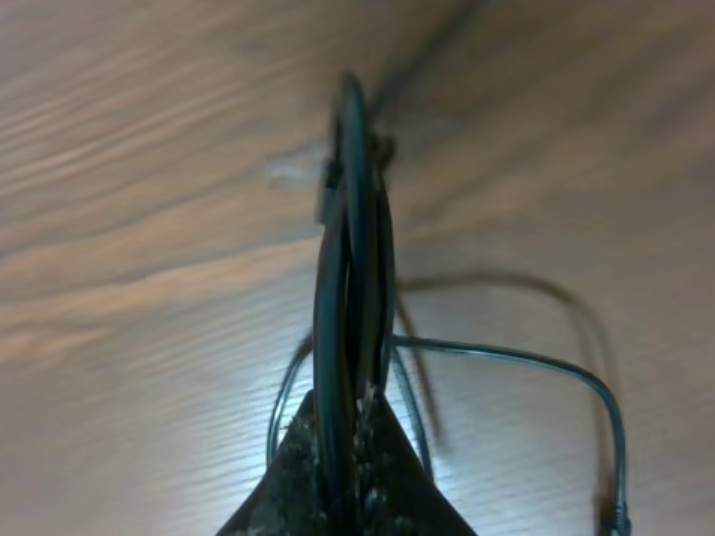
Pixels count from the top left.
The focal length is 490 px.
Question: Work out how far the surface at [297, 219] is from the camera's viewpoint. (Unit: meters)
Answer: 0.215 meters

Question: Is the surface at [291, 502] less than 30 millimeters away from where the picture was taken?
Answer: no

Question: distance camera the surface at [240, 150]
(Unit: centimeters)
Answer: 21.4 centimeters

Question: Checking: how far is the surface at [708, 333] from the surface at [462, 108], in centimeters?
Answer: 13.5 centimeters

